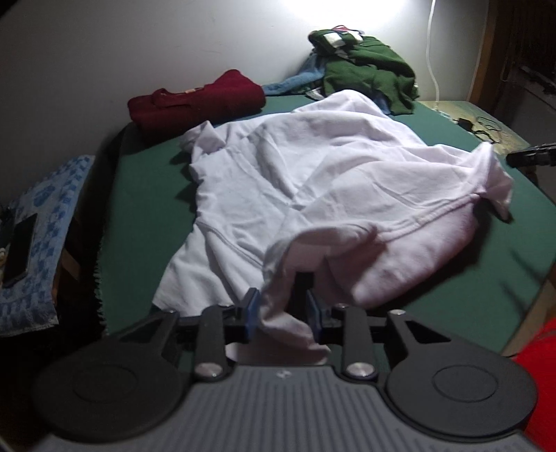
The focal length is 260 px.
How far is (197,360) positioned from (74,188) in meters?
0.566

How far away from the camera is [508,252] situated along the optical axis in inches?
10.56

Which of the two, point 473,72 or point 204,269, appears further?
point 473,72

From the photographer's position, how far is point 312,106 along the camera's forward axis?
0.488 m

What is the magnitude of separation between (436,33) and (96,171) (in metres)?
1.418

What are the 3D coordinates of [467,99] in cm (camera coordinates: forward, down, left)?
(114.3, -81.4, -110.7)

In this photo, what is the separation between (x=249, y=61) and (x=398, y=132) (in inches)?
18.14

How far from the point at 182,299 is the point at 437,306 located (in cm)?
25.8

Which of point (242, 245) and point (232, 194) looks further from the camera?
point (232, 194)

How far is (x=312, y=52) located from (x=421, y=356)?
0.829 meters

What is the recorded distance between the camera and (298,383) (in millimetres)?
55

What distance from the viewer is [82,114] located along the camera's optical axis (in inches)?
18.38

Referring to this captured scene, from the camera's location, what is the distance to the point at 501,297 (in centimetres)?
22.8

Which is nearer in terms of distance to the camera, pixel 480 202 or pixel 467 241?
pixel 467 241

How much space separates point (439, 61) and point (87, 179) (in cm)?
149.7

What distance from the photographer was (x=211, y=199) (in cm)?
32.8

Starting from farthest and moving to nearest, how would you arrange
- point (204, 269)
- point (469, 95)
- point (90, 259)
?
point (469, 95), point (90, 259), point (204, 269)

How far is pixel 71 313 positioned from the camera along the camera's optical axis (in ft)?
1.222

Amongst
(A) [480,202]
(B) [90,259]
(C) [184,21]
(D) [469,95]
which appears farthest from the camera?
(D) [469,95]

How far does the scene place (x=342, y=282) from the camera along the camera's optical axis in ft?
0.741

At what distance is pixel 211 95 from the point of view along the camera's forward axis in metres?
0.472

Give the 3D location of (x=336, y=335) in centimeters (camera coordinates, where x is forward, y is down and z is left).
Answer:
(9.1, 3.9, -1.9)

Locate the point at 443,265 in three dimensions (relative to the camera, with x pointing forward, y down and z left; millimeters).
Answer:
(259, 39, -182)
